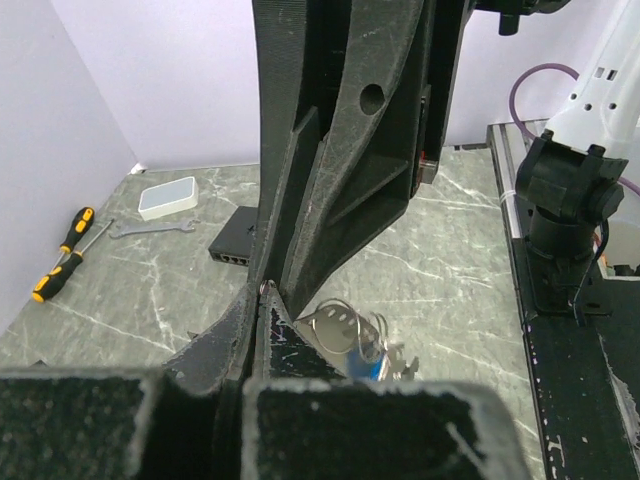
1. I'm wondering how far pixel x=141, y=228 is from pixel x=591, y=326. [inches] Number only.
25.8
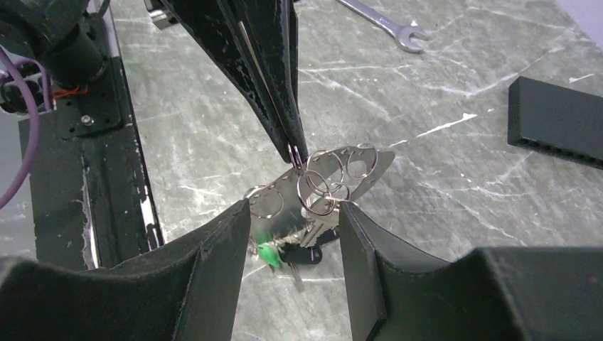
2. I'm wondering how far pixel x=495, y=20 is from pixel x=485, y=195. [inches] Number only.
12.4
